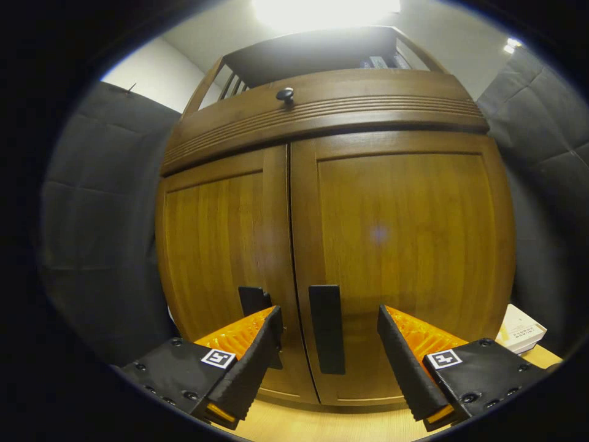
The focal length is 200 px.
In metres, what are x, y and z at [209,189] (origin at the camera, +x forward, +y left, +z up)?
(0.273, 0.129, 0.052)

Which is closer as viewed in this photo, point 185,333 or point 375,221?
point 375,221

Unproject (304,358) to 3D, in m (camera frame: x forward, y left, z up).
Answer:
(0.206, -0.002, -0.209)

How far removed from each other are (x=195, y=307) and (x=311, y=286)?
0.228 meters

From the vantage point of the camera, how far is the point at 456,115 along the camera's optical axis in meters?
0.159

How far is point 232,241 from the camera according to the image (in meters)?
0.250

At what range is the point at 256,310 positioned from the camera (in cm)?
19.6

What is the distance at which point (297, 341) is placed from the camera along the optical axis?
210 mm

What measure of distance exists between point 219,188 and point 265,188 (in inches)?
3.07

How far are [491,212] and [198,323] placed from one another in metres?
0.476

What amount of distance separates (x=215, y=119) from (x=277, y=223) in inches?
9.91

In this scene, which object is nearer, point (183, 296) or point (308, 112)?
point (308, 112)

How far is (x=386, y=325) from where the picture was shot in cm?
10.8

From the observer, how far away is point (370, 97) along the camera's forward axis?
20.3 cm

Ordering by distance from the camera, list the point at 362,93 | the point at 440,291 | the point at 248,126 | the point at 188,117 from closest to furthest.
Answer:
the point at 440,291
the point at 362,93
the point at 248,126
the point at 188,117

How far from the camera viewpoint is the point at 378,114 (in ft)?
0.643

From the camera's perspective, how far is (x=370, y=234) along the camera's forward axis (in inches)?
7.63

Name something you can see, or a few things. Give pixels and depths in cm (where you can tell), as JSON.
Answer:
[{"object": "small dark knob", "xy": [285, 94], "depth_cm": 22.8}, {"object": "shoe cabinet", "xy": [337, 245], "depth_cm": 20.5}, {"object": "pale wooden table", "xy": [318, 426]}, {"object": "pale box", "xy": [519, 331]}]
